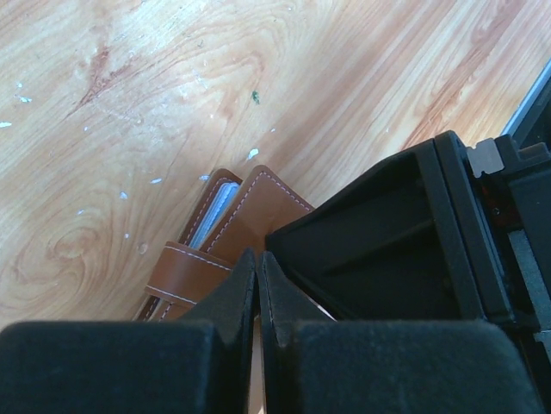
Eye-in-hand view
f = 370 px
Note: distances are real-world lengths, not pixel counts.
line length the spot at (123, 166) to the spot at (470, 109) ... 24 centimeters
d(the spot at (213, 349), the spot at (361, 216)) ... 10 centimeters
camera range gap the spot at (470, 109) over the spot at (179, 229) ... 11 centimeters
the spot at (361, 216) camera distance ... 13 centimeters
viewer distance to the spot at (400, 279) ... 11 centimeters
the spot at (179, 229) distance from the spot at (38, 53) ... 8 centimeters
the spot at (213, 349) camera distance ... 4 centimeters
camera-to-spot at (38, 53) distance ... 12 centimeters
